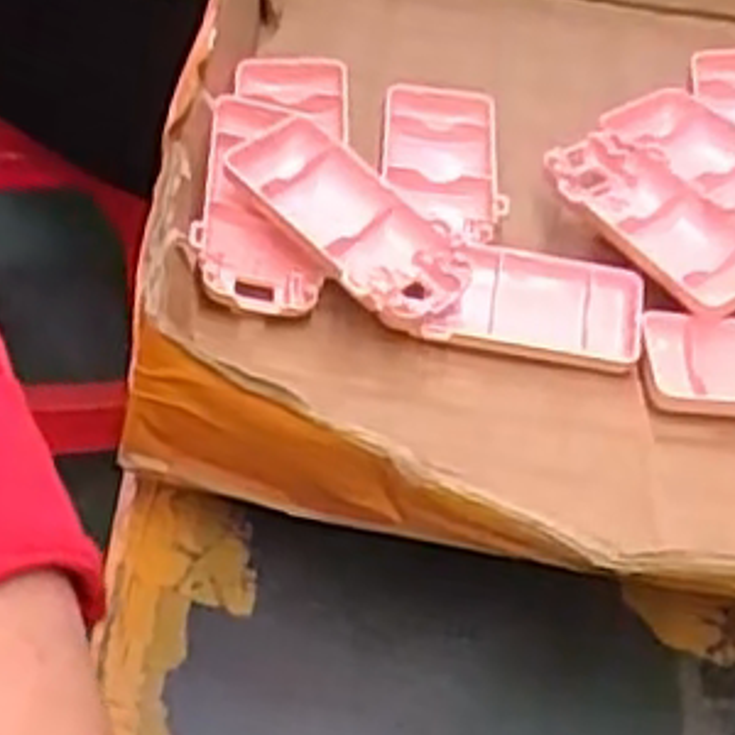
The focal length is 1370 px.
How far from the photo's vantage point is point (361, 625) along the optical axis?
16.28 inches

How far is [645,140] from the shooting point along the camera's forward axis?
21.61 inches

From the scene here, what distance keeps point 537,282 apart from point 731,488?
0.107 m

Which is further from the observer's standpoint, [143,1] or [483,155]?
[143,1]

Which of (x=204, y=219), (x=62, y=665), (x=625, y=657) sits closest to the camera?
(x=62, y=665)

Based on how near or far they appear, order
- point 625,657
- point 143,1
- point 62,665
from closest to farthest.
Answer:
point 62,665, point 625,657, point 143,1

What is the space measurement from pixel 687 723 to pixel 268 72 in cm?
30.2

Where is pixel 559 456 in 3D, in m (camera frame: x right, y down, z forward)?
(0.064, 0.030, 0.454)

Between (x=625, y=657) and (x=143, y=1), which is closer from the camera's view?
(x=625, y=657)

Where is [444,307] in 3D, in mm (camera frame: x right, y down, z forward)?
(27, -21, 489)

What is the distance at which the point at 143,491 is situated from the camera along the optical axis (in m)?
0.425

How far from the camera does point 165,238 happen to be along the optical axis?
409 mm

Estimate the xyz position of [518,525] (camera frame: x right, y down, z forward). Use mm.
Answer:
(41, 43, 371)

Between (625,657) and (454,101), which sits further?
(454,101)

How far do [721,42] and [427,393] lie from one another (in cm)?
26.7

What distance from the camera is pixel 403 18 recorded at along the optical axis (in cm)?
63.3

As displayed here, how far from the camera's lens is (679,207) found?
0.522m

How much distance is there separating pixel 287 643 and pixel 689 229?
0.748 feet

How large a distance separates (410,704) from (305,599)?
4.7 cm

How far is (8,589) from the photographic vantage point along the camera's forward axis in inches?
10.79

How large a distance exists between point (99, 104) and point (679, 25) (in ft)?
1.417

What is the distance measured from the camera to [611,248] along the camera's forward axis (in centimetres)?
52.8

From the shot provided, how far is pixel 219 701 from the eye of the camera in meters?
0.388
